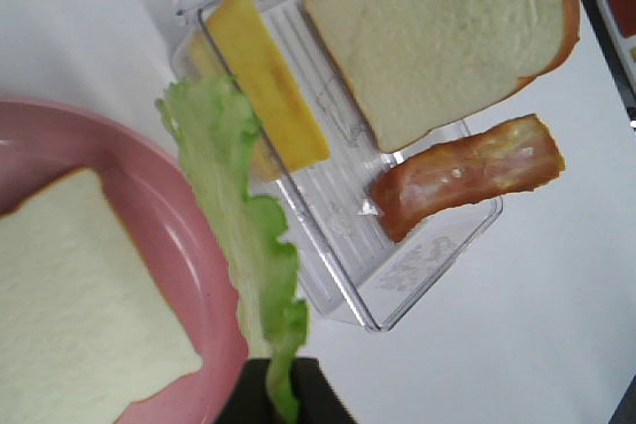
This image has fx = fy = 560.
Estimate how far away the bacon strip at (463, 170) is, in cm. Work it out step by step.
Actual size ≈ 4.0 cm
Edges: (453, 142), (475, 201)
Size in pixels = √((475 - 453)² + (201 - 142)²) = 63 px
Depth = focal length × actual size / size in pixels = 560 × 4.0 / 63 = 35.6 cm
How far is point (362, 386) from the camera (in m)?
0.352
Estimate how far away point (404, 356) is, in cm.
37.3
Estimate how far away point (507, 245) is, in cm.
44.1
